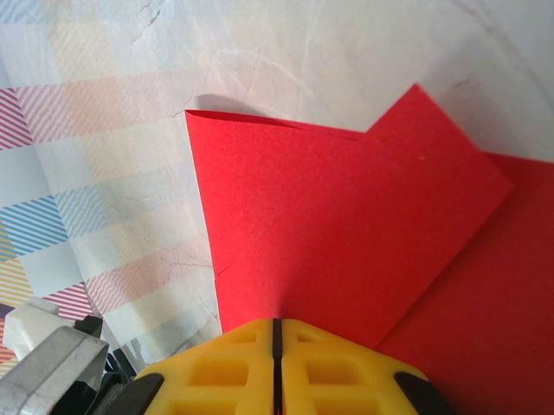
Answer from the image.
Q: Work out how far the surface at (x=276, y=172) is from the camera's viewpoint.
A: Relative to the camera, the surface at (x=276, y=172) sits at a depth of 74 millimetres.
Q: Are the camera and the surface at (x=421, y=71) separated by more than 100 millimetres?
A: No
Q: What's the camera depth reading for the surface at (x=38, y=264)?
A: The z-distance from the camera to the surface at (x=38, y=264) is 584 millimetres.
